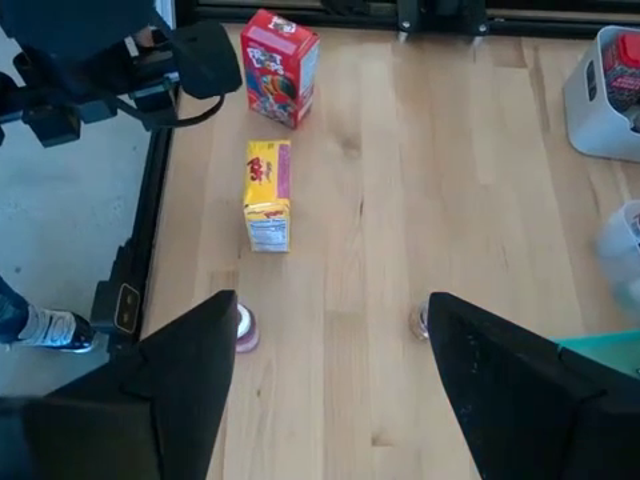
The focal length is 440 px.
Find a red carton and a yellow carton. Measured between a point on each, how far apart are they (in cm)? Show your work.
Red carton: at (279, 44), depth ≈ 44.3 cm
Yellow carton: at (267, 164), depth ≈ 38.5 cm
Offset across the image ≈ 13.3 cm
Depth offset = 44.3 - 38.5 = 5.8 cm
Distance = sqrt(offset across the image^2 + depth offset^2) = sqrt(13.3^2 + 5.8^2) = 14.5 cm
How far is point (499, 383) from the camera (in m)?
0.08
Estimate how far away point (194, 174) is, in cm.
52.6
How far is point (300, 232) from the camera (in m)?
0.50
